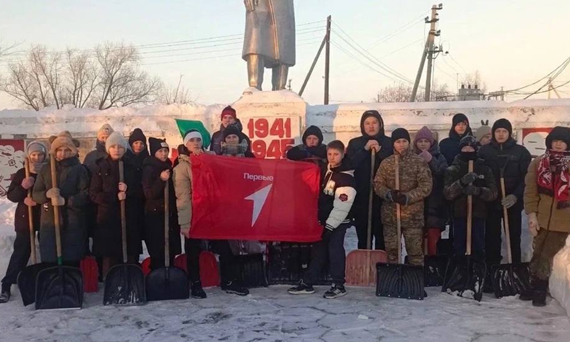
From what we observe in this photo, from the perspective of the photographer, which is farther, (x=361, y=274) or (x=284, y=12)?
(x=284, y=12)

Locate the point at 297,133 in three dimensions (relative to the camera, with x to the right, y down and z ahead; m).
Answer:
(0.25, -0.73, 9.50)

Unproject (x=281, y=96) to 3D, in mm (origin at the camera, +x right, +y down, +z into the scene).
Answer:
(-67, -1493, 9593)

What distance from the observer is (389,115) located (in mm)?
9749

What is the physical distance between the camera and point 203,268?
17.6ft

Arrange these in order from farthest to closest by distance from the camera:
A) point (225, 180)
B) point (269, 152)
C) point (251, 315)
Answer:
1. point (269, 152)
2. point (225, 180)
3. point (251, 315)

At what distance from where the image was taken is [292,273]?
5.46 metres

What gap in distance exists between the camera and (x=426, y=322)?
4.13 m

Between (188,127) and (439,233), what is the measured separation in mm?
5661

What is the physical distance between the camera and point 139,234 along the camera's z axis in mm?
5162

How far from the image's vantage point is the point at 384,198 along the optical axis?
16.2ft

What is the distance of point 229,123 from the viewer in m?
6.30

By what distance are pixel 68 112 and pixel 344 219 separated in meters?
7.60

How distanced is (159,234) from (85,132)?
5.93m

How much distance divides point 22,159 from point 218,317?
26.0 ft

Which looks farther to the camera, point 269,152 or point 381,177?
point 269,152

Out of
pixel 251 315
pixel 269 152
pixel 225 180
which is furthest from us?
pixel 269 152

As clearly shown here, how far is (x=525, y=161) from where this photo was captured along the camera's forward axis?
16.6 feet

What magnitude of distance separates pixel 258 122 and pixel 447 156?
4565mm

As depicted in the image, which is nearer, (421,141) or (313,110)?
(421,141)

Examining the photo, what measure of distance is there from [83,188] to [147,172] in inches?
26.3

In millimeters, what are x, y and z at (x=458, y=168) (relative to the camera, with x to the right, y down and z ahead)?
(1815, -26, 5016)

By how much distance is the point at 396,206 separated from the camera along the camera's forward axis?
4.95m
